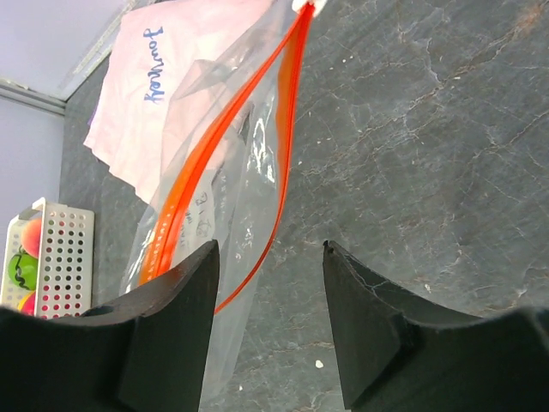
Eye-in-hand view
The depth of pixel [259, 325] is 32.2 cm.
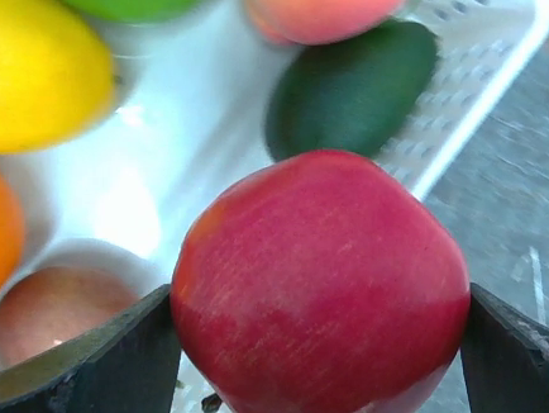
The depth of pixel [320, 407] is 10.4 cm.
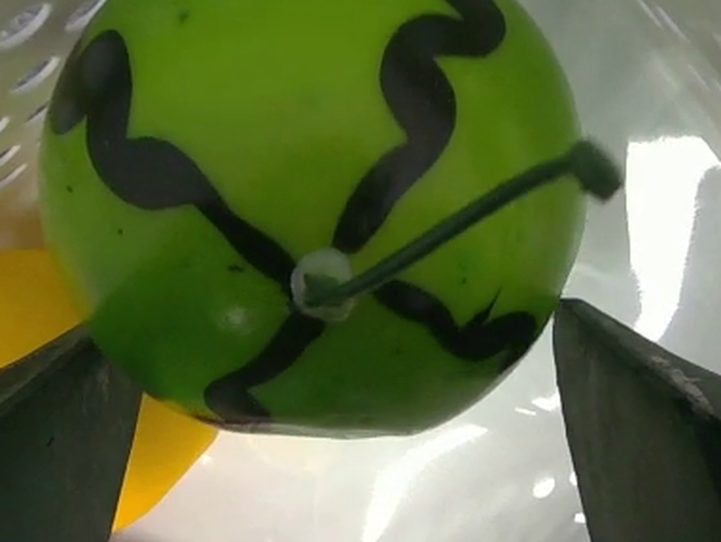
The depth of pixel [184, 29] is 8.9 cm.
